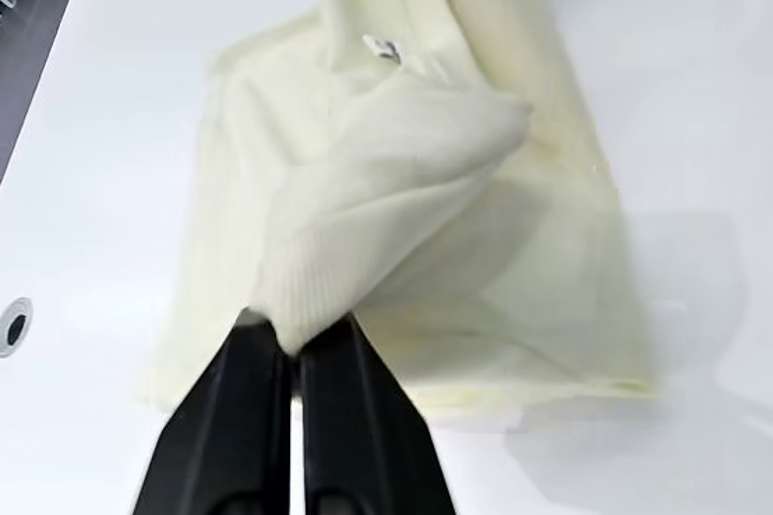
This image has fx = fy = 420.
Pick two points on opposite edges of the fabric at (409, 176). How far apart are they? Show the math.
True span: about 25.4 cm
Opposite edges: (198, 176), (609, 176)
Apparent span = 609 - 198 = 411 px
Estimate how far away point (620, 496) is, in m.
0.15
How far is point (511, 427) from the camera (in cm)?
16.5
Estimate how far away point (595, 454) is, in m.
0.16
